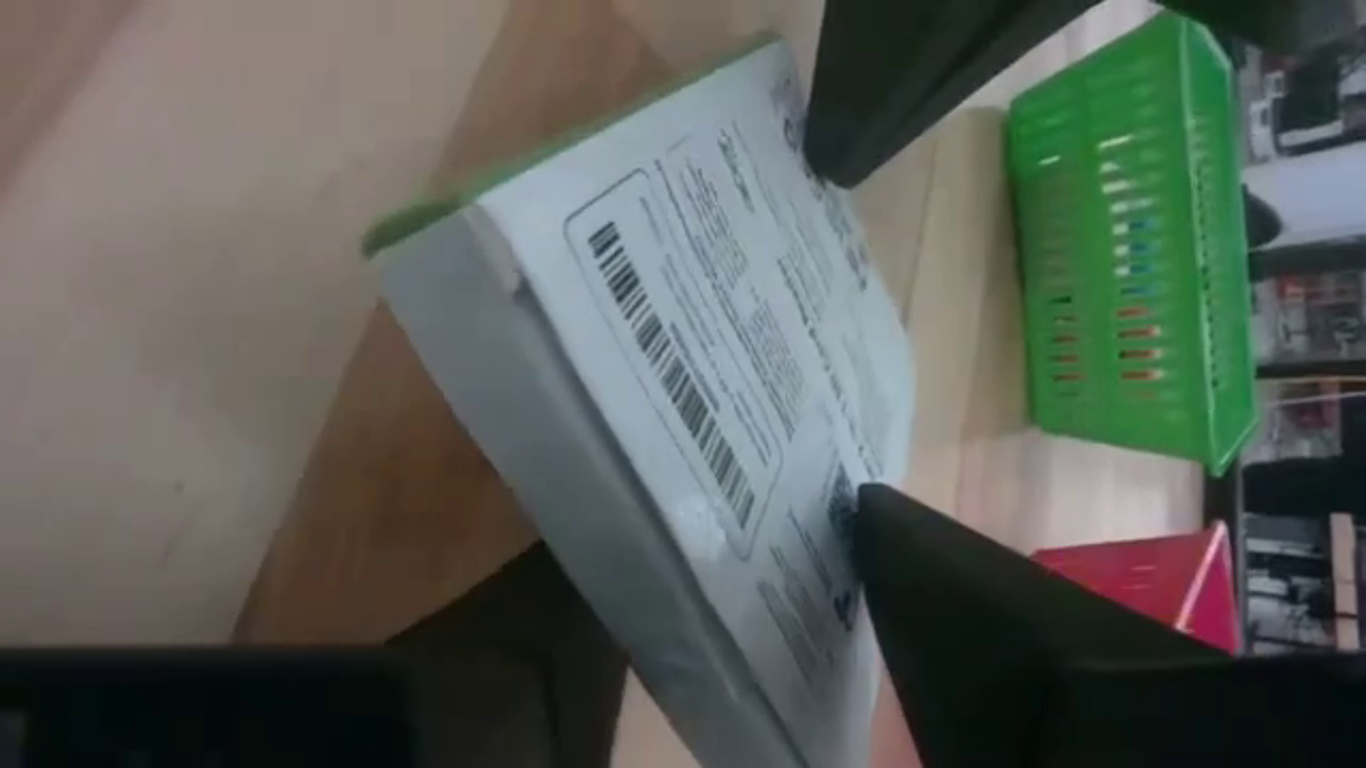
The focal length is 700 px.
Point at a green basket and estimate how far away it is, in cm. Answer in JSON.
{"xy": [1121, 131], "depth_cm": 20.0}
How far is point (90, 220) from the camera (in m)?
0.064
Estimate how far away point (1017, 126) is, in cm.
22.5
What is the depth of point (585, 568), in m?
0.068
